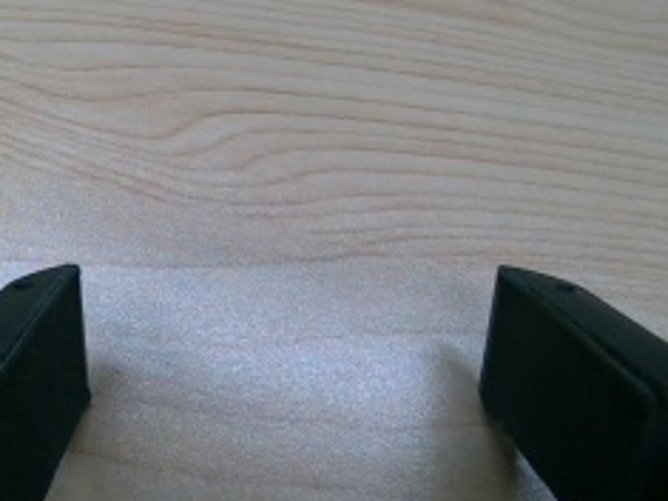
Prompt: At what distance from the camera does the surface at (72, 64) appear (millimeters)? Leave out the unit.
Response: 136

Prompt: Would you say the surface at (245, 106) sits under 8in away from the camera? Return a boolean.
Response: True

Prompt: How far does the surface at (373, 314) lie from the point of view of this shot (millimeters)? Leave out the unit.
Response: 113

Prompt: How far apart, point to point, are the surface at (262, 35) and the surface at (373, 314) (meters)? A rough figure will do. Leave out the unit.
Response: 0.08

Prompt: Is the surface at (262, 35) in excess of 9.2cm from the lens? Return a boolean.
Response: True

